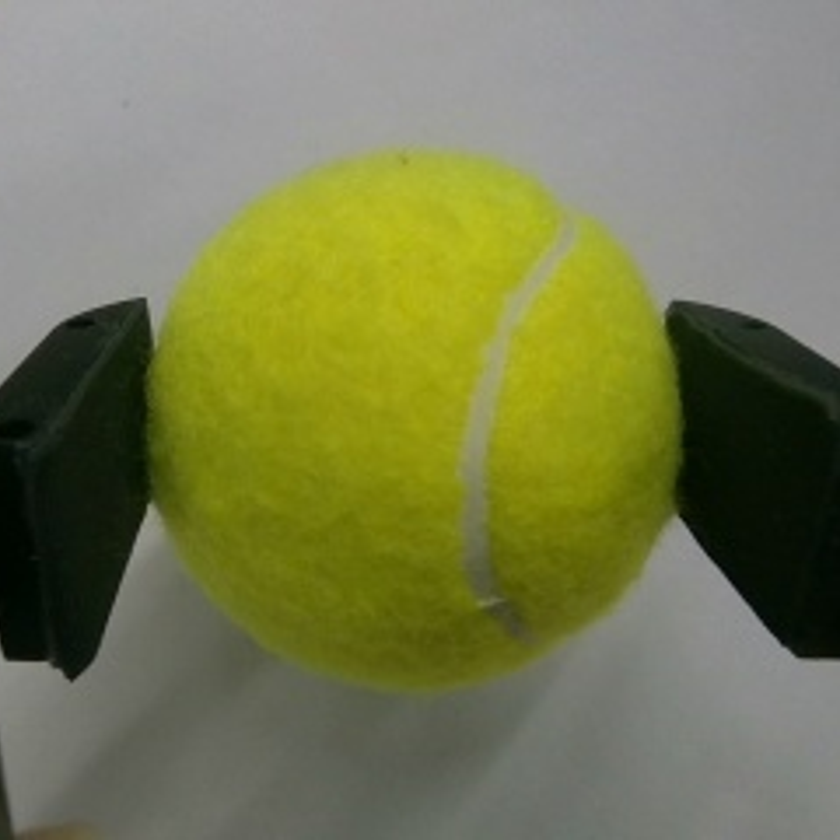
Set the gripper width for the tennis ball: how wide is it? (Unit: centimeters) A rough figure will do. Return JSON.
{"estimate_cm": 7}
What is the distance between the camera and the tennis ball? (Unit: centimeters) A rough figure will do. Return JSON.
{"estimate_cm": 8}
